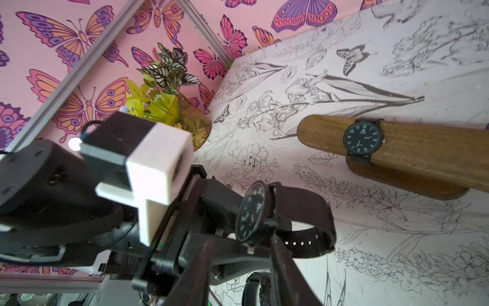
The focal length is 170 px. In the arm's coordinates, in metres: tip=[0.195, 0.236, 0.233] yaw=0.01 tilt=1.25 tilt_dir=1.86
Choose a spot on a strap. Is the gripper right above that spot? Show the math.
Strap: at (291, 200)
Where the gripper would land: (346, 280)
Error right in the picture ~ 0.026 m (as if seen from straight overhead; perspective puts the point's pixel left of the landing spot)
Error up in the picture ~ 0.025 m
Picture right, in the arm's axes = (cos(yaw), sin(yaw)) = (cos(0.01), sin(0.01)) = (1.000, 0.010)
Picture up, in the arm's axes = (-sin(yaw), cos(yaw)) = (-0.010, 1.000)
Move = error right * picture right + error up * picture up = 0.026 * (1.000, 0.010) + 0.025 * (-0.010, 1.000) = (0.026, 0.025) m
Target = tip + move = (0.195, 0.236) + (0.026, 0.025) = (0.221, 0.261) m
Distance to move = sqrt(0.026**2 + 0.025**2) = 0.036 m
Lined up (within 0.02 m)? 0.036 >= 0.02, so no
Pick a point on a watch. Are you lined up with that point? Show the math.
Watch: at (362, 137)
Where the gripper would land: (346, 280)
Error right in the picture ~ 0.084 m
Error up in the picture ~ 0.125 m
Picture right, in the arm's axes = (cos(yaw), sin(yaw)) = (cos(0.01), sin(0.01)) = (1.000, 0.010)
Picture up, in the arm's axes = (-sin(yaw), cos(yaw)) = (-0.010, 1.000)
Move = error right * picture right + error up * picture up = 0.084 * (1.000, 0.010) + 0.125 * (-0.010, 1.000) = (0.083, 0.126) m
Target = tip + move = (0.195, 0.236) + (0.083, 0.126) = (0.278, 0.362) m
Distance to move = sqrt(0.083**2 + 0.126**2) = 0.151 m
Lined up (within 0.02 m)? 0.151 >= 0.02, so no
